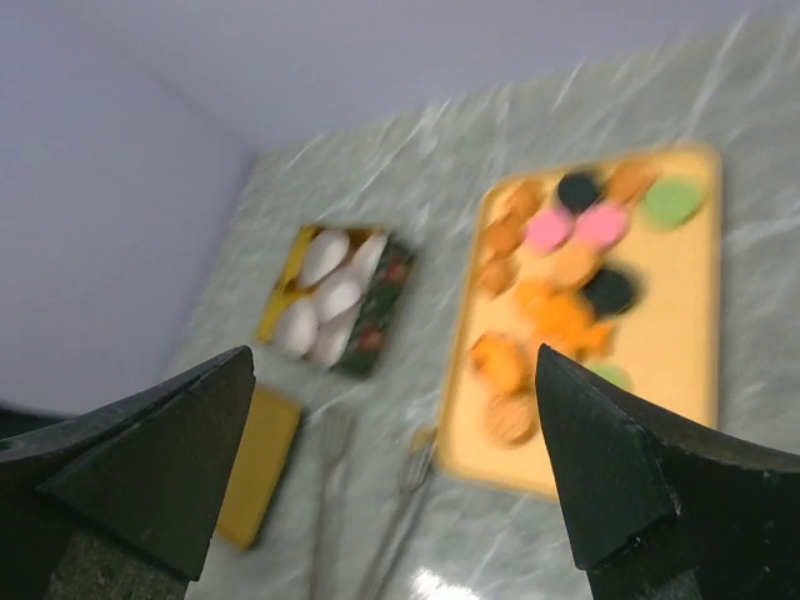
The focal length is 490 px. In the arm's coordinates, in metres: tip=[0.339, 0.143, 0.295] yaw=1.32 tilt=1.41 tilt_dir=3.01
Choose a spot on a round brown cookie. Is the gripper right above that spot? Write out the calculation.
Round brown cookie: at (509, 418)
Spot straight below the gripper: (633, 479)
Gap right in the image ~ -0.086 m
Gap up in the image ~ 0.054 m
Image right, in the arm's axes = (cos(yaw), sin(yaw)) = (cos(1.32), sin(1.32)) = (0.248, 0.969)
Image up, in the arm's axes = (-sin(yaw), cos(yaw)) = (-0.969, 0.248)
Move = gap right * image right + gap up * image up = -0.086 * (0.248, 0.969) + 0.054 * (-0.969, 0.248) = (-0.074, -0.070) m
Goal = tip + move = (0.339, 0.143) + (-0.074, -0.070) = (0.265, 0.073) m
Distance to move = sqrt((-0.074)**2 + (-0.070)**2) = 0.102 m
Lined up (within 0.02 m)? 0.102 >= 0.02, so no
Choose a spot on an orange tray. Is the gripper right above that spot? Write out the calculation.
Orange tray: at (665, 344)
Spot straight below the gripper: (633, 479)
Gap right in the image ~ 0.042 m
Gap up in the image ~ 0.093 m
Image right, in the arm's axes = (cos(yaw), sin(yaw)) = (cos(1.32), sin(1.32)) = (0.248, 0.969)
Image up, in the arm's axes = (-sin(yaw), cos(yaw)) = (-0.969, 0.248)
Move = gap right * image right + gap up * image up = 0.042 * (0.248, 0.969) + 0.093 * (-0.969, 0.248) = (-0.080, 0.064) m
Goal = tip + move = (0.339, 0.143) + (-0.080, 0.064) = (0.259, 0.207) m
Distance to move = sqrt((-0.080)**2 + 0.064**2) = 0.102 m
Lined up (within 0.02 m)? 0.102 >= 0.02, so no
